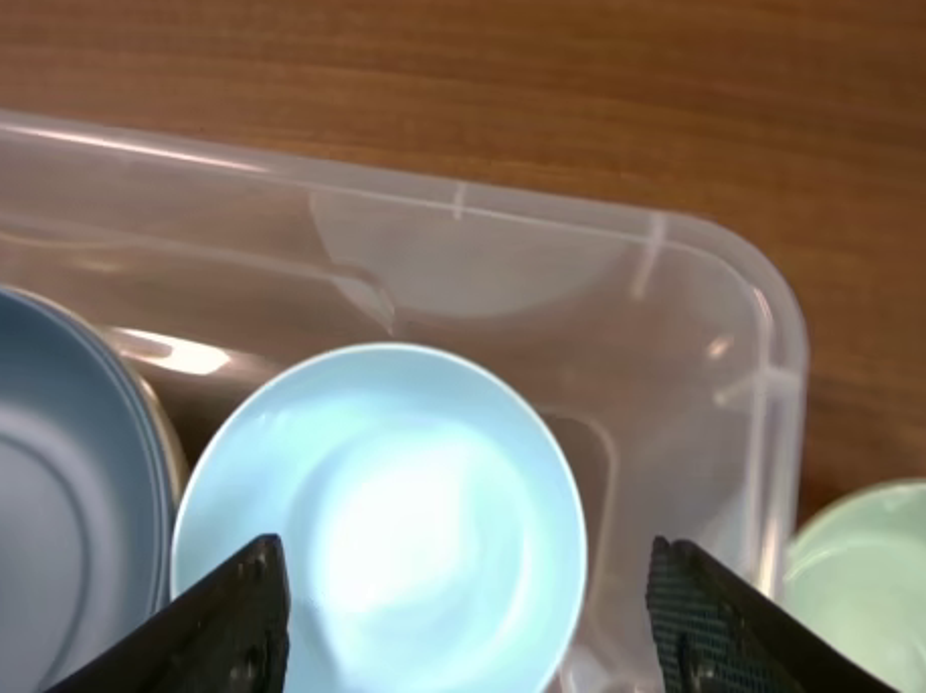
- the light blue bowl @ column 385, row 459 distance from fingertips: 144 mm
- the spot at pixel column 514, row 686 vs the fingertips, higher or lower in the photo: lower
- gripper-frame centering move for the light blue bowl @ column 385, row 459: left: 36 mm, down: 69 mm
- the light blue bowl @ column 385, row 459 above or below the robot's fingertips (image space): above
